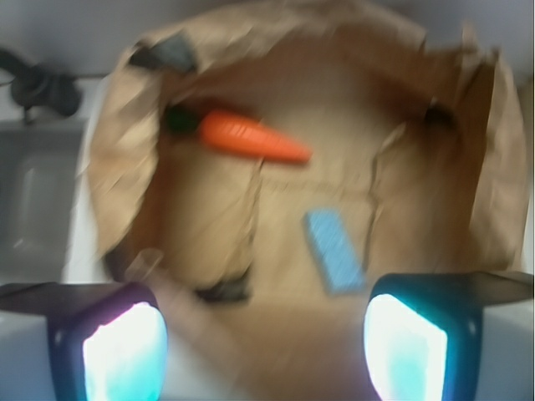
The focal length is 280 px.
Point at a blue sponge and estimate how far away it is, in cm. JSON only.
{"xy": [329, 240], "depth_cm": 22.4}
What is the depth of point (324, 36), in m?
0.185
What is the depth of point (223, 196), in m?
0.250
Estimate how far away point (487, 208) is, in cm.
13.8
